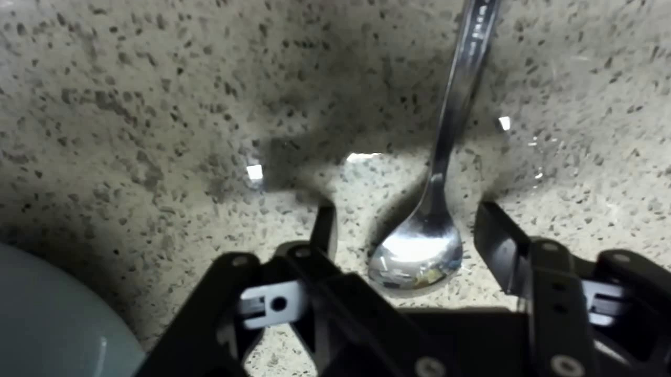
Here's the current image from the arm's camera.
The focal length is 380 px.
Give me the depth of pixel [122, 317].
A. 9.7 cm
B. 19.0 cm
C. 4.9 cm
B. 19.0 cm
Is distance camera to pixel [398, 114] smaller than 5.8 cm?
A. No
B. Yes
A. No
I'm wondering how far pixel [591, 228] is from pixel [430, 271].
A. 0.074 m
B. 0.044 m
A. 0.074 m
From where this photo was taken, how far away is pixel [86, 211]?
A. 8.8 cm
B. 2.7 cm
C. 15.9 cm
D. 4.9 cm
C. 15.9 cm
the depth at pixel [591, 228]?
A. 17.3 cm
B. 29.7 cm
A. 17.3 cm
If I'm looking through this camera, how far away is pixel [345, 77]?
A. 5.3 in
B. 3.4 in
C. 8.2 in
A. 5.3 in
